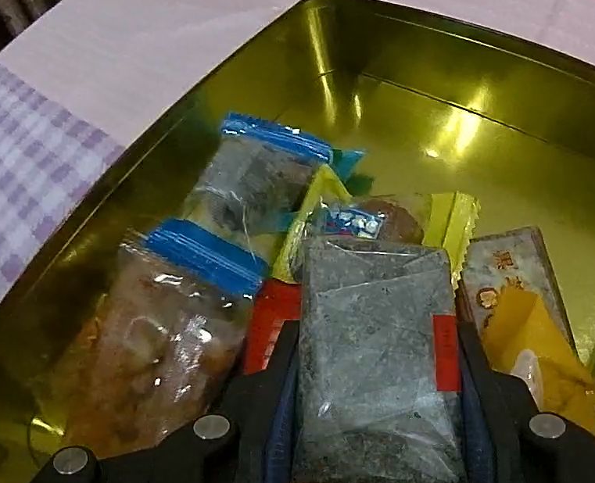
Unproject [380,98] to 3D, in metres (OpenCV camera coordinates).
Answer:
(0.038, -0.067, 0.217)

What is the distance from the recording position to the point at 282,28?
0.194 m

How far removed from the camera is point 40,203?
0.764 ft

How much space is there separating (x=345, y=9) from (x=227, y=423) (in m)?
0.179

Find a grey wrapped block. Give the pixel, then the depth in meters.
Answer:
(374, 346), 0.101 meters

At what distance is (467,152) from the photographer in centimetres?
19.1

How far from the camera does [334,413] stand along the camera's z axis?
93 millimetres

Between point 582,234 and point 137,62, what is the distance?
271 mm

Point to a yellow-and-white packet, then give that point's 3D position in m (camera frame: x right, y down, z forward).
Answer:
(526, 307), at (0.056, 0.017, 0.109)

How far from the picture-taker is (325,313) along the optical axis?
4.22 inches

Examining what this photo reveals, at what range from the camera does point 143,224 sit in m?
0.183

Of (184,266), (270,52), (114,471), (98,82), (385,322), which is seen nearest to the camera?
(114,471)

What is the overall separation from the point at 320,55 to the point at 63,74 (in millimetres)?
203

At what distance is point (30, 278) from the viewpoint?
5.93 inches

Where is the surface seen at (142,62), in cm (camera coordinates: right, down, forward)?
(-10.2, -11.0, 28.2)

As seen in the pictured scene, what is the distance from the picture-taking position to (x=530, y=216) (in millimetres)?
169

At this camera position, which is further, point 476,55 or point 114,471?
point 476,55

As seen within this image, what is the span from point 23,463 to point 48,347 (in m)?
0.049

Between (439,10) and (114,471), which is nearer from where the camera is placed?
(114,471)
